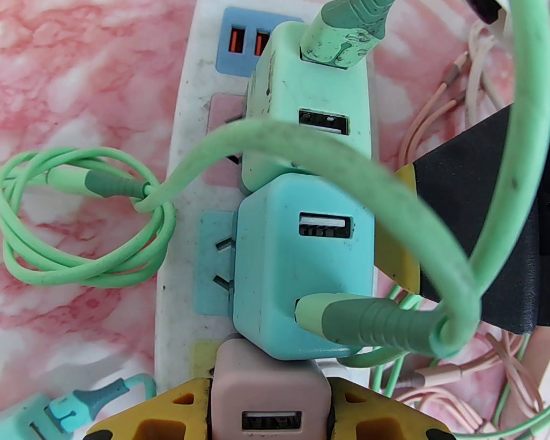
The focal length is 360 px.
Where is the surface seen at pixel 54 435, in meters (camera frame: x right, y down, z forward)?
(-0.086, 0.086, 0.101)

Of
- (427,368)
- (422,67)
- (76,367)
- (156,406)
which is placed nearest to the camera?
(156,406)

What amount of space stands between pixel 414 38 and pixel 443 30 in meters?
0.03

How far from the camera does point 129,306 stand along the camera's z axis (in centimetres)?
13.4

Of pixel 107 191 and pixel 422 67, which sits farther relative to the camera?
pixel 422 67

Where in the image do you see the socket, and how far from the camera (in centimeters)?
(185, 102), 12.0 centimeters

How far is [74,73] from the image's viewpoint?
0.14m

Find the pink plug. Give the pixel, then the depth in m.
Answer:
(276, 402), 0.069 m

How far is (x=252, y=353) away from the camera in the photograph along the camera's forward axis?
0.08 meters

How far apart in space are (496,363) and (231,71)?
0.695ft

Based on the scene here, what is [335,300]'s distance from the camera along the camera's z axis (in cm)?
6.7

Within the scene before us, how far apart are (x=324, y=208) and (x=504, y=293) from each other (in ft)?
0.17

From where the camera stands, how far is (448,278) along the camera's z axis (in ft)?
0.14

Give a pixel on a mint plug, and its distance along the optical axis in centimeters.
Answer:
(308, 102), 9.0 centimeters

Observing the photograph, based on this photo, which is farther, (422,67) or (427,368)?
(422,67)

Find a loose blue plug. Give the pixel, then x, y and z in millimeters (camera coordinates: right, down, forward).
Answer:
(8,439), at (-94, 78, 79)

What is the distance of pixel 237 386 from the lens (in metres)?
0.07

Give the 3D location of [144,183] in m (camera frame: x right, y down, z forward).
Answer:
(-0.045, -0.013, 0.120)

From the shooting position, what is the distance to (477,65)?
181 millimetres

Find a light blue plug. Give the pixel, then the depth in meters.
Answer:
[297,273], 0.078 meters

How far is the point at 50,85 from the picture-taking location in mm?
134

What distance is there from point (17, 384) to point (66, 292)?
0.177ft
